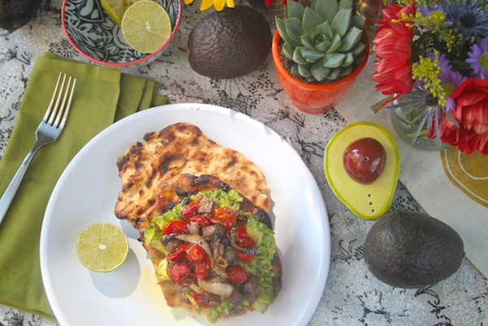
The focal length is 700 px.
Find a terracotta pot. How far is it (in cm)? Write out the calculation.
Pixel: (313, 91)
Edge pixels: (277, 75), (346, 93)
Apparent span = sqrt((346 - 277)^2 + (93 - 75)^2) = 71 px
Physical span: about 6.7 cm
Depth = focal length * physical span / apparent span = 700 * 6.7 / 71 = 66.1 cm
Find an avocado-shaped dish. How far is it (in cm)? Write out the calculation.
Pixel: (363, 168)
Edge pixels: (356, 122), (370, 218)
Apparent span = sqrt((370 - 356)^2 + (218 - 122)^2) = 97 px
Physical span: about 9.2 cm
Depth = focal length * physical span / apparent span = 700 * 9.2 / 97 = 66.4 cm
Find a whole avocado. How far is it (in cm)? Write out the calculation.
Pixel: (412, 249)
Edge pixels: (364, 247), (464, 253)
Apparent span = sqrt((464 - 364)^2 + (253 - 247)^2) = 100 px
Physical span: about 8.8 cm
Depth = focal length * physical span / apparent span = 700 * 8.8 / 100 = 61.6 cm
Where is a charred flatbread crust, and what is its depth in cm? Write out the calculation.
Pixel: (178, 161)
Edge pixels: (119, 173), (256, 166)
Apparent span = sqrt((256 - 119)^2 + (173 - 166)^2) = 137 px
Physical span: about 14.0 cm
Depth = focal length * physical span / apparent span = 700 * 14.0 / 137 = 71.5 cm
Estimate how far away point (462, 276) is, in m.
0.676
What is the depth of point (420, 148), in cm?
68.7
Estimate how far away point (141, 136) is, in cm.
72.9
